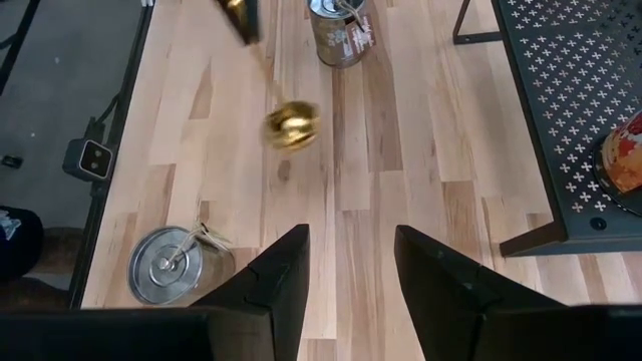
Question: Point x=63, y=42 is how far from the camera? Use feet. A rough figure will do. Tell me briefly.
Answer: Estimated at 6 feet.

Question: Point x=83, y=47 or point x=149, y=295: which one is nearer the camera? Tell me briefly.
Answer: That would be point x=149, y=295.

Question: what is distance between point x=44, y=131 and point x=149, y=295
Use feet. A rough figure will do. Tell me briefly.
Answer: 6 feet

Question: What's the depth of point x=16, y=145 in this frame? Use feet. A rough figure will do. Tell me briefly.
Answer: I'd estimate 5 feet.

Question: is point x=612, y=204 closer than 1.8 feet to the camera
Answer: yep

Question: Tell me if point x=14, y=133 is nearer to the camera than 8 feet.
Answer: yep

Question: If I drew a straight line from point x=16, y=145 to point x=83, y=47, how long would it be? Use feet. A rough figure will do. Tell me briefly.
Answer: I get 2 feet.

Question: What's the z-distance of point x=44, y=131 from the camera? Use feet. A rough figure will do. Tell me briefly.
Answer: About 5 feet from the camera.

